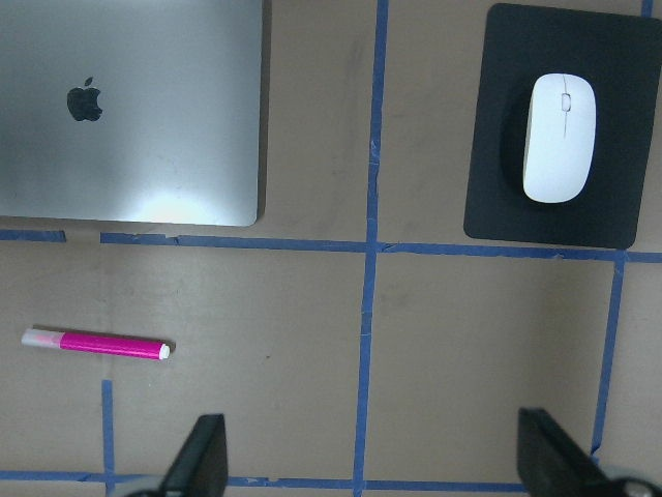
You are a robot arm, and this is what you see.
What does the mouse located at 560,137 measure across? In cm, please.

6.0

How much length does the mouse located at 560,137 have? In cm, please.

11.0

